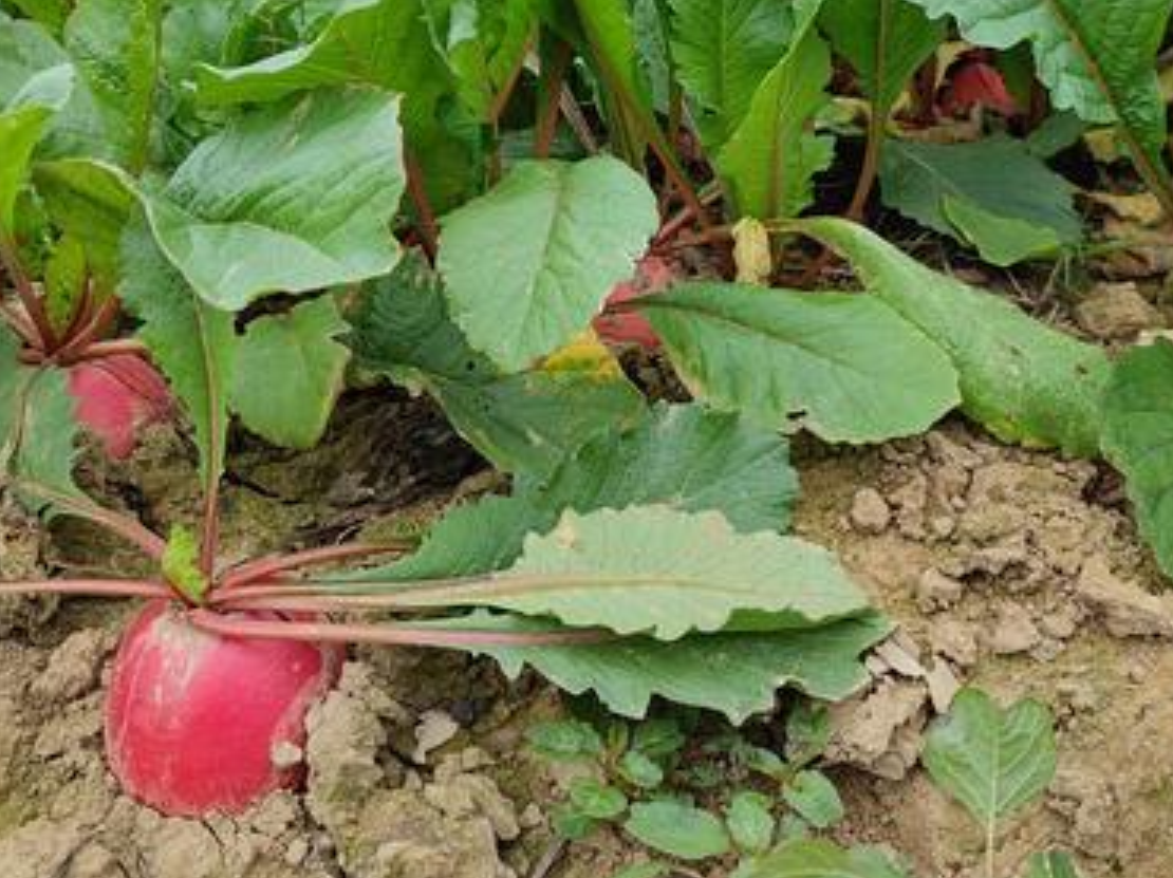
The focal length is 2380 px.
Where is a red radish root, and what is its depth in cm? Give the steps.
Location: (210, 714)
Edge pixels: (103, 730), (328, 689)
Span in the image = √((328 − 103)² + (730 − 689)²) = 229 px
Real span ≈ 7.3 cm
Depth = focal length × real span ÷ span in the image = 2380 × 7.3 ÷ 229 = 75.9 cm
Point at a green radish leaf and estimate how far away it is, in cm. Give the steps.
Location: (610, 483)
Edge pixels: (324, 578), (781, 445)
Span in the image = √((781 − 324)² + (578 − 445)²) = 476 px
Real span ≈ 16.4 cm
Depth = focal length × real span ÷ span in the image = 2380 × 16.4 ÷ 476 = 82.0 cm
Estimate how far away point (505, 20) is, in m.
0.921
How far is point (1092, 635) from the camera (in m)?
0.806
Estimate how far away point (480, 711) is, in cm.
78.9
